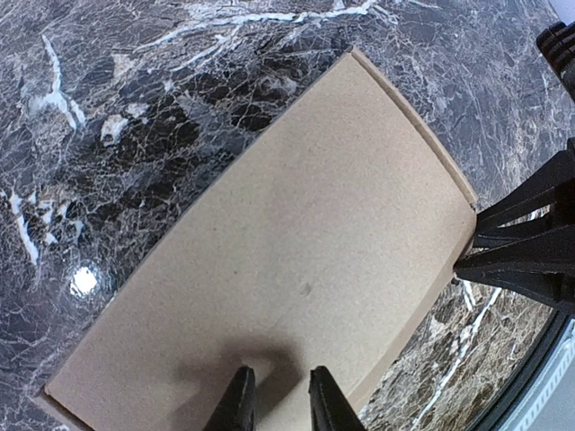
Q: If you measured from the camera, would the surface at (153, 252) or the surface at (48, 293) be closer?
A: surface at (153, 252)
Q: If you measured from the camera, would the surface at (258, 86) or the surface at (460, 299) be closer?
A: surface at (258, 86)
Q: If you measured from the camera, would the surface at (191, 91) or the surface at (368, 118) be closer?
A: surface at (368, 118)
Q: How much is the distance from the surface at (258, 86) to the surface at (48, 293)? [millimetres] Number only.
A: 153
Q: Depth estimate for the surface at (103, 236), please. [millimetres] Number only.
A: 131
